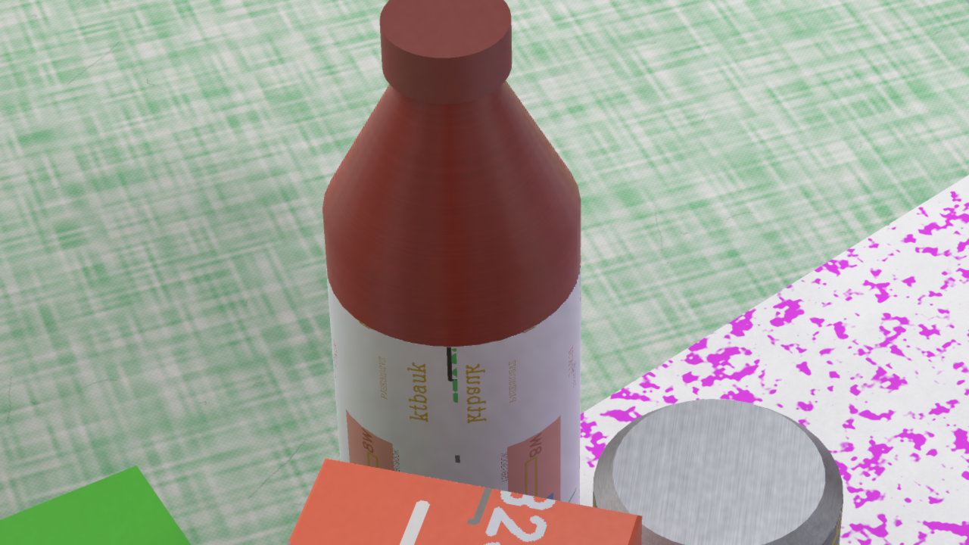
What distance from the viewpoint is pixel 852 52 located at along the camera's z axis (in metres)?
0.94

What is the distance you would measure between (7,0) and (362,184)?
1.107 ft

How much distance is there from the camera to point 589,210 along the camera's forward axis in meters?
0.88

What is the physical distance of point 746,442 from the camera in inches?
23.95

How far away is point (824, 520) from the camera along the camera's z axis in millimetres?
594

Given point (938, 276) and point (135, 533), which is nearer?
point (135, 533)

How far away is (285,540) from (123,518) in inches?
2.50

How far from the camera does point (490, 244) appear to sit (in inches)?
25.92

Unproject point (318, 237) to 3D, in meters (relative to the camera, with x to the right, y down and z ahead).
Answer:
(-0.051, -0.011, 0.870)

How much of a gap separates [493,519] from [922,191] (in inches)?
14.29

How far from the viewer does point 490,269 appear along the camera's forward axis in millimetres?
660

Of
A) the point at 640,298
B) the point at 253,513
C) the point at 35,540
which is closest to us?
the point at 35,540

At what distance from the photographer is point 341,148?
902 mm

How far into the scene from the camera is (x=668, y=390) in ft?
2.67

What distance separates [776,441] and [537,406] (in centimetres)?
9.9

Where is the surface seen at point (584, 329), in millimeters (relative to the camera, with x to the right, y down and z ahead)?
(29, 17, 836)

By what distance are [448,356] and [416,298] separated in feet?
0.06

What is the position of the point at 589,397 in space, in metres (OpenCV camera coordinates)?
(0.030, 0.036, 0.814)

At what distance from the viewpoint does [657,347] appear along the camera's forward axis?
83.0 centimetres

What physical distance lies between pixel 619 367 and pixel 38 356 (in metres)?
0.17

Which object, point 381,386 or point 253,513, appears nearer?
point 381,386

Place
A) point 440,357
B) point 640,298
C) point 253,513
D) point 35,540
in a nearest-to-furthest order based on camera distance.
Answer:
point 440,357, point 35,540, point 253,513, point 640,298
